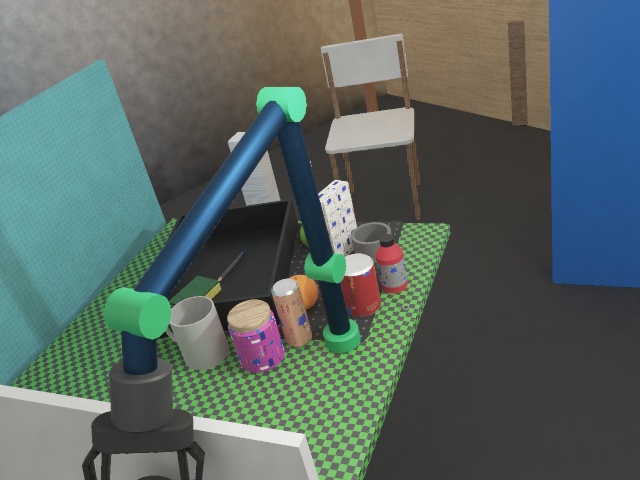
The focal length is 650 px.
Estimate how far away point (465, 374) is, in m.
2.41
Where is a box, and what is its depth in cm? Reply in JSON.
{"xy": [339, 216], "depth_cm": 145.9}
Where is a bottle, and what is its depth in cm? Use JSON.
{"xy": [391, 265], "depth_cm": 132.4}
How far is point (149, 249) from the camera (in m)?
1.73
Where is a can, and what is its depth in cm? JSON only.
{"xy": [360, 286], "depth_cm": 127.3}
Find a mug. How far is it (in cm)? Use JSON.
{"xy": [200, 336], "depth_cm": 123.9}
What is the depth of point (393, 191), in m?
3.69
